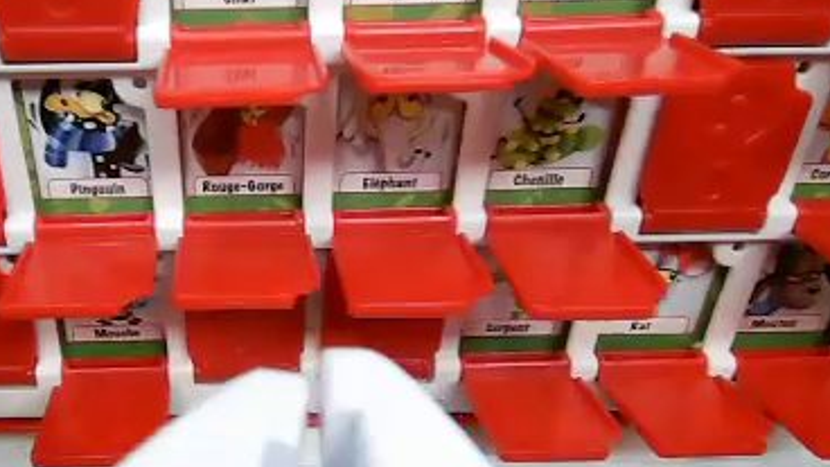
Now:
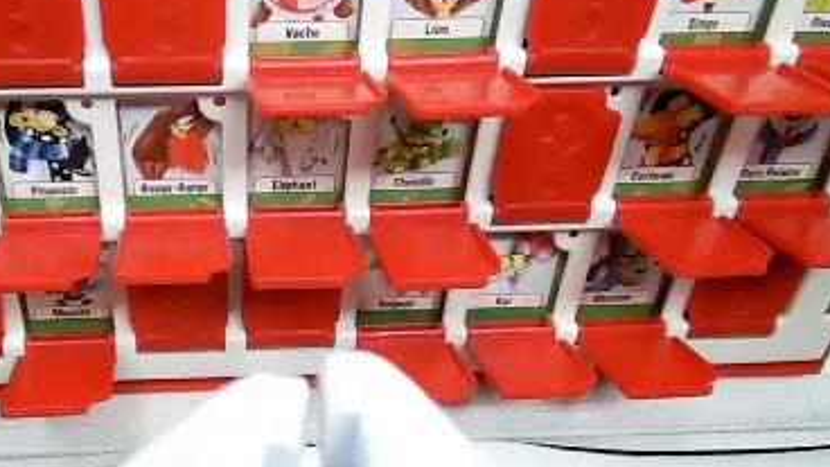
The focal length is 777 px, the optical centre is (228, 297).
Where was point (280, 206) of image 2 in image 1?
[373, 209]
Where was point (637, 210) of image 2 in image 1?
[819, 217]
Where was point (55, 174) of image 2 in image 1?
[99, 170]
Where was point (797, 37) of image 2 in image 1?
out of view
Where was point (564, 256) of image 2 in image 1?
[723, 272]
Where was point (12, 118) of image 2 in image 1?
[48, 101]
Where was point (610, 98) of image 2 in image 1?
[798, 75]
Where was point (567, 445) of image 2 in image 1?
out of view
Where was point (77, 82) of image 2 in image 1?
[129, 55]
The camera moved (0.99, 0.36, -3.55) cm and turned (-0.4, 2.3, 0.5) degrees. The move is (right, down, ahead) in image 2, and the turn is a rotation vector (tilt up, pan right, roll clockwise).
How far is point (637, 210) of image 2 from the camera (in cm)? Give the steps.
Match in image 1: (819, 217)
Lens distortion: small
With the camera's turn undone = (819, 217) rotated by (0.4, -2.3, -0.5) degrees = (771, 209)
Shift in x = 771 - 637 = 134 px
Pixels from centre = 771 - 228 = 543 px
Depth = (focal length × move right - pixels from centre × move ahead) / shift = (777 × 0.99 - 543 × (-3.55)) / 134 = (769.23 - (-1927.65)) / 134 = 2696.88 / 134 = 20.1 cm
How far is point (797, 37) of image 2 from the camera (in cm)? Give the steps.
Match in image 1: out of view, so can't triangulate
Estimated depth ≈ 18.3 cm
